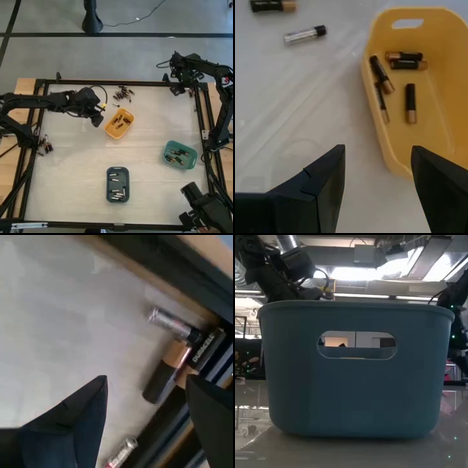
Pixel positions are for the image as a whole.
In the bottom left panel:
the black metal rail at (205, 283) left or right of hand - Right.
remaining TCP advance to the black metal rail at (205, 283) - 0.027 m.
